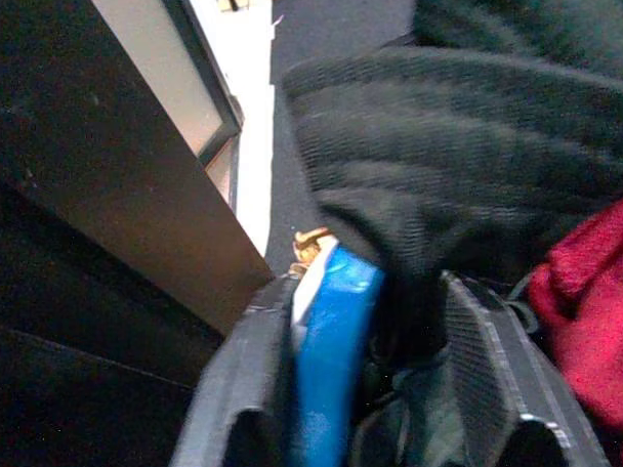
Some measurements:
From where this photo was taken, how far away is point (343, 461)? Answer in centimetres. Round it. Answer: About 9 cm
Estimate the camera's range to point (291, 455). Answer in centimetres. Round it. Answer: About 8 cm
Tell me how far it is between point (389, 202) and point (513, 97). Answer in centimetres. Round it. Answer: About 4 cm
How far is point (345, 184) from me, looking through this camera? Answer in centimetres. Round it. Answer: About 10 cm
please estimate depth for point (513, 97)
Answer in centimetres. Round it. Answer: About 9 cm
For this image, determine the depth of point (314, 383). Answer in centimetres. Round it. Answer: About 8 cm
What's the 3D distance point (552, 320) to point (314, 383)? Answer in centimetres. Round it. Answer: About 6 cm
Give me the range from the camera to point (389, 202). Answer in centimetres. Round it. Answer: About 9 cm
